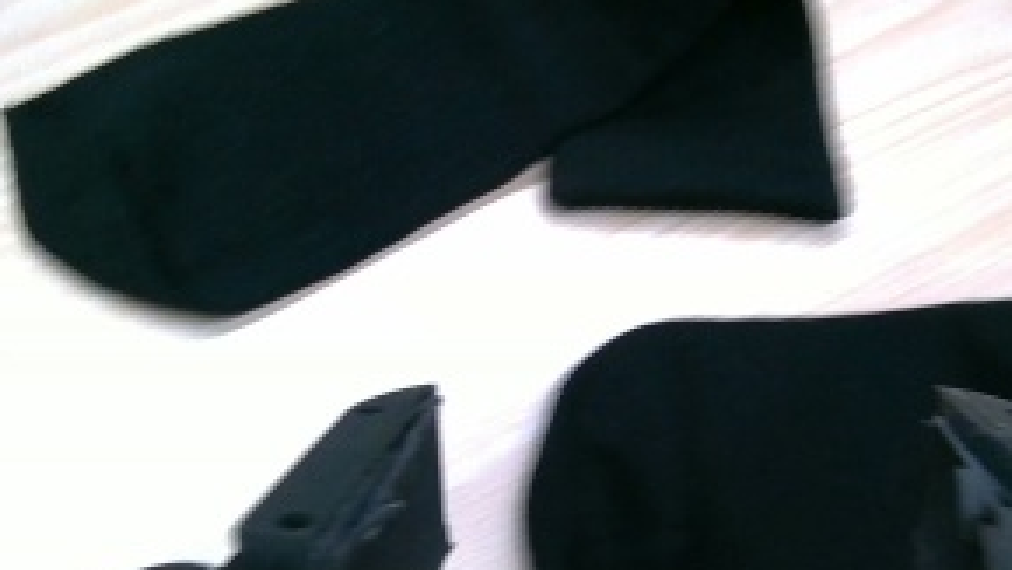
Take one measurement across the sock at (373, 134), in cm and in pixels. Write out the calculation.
Real size ≈ 19.6 cm
Opposite edges: (17, 193), (798, 64)
Size in pixels = √((798 − 17)² + (193 − 64)²) = 792 px
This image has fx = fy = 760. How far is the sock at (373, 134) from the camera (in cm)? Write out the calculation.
Distance = focal length × real size / size in pixels = 760 × 19.6 / 792 = 18.8 cm
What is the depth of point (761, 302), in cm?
17.9
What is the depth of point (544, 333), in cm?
17.0
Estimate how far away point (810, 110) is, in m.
0.205
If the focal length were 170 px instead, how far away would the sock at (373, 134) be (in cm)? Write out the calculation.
Distance = focal length × real size / size in pixels = 170 × 19.6 / 792 = 4.2 cm
